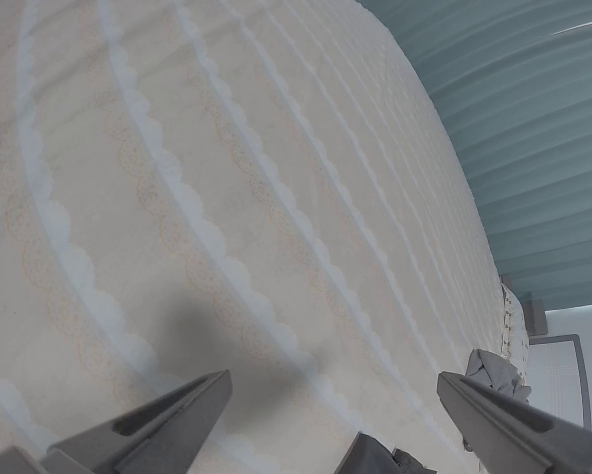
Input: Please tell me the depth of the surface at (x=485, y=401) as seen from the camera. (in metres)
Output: Maybe 0.047 m.
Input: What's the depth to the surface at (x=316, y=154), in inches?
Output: Depth: 9.4 in.
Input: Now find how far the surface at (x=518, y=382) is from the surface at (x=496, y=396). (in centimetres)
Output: Just about 62.5 cm.
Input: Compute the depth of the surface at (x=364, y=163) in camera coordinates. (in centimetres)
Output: Looks like 29.6 cm.
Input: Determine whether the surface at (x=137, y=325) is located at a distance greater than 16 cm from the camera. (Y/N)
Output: N
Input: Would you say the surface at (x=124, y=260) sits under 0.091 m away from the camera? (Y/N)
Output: N
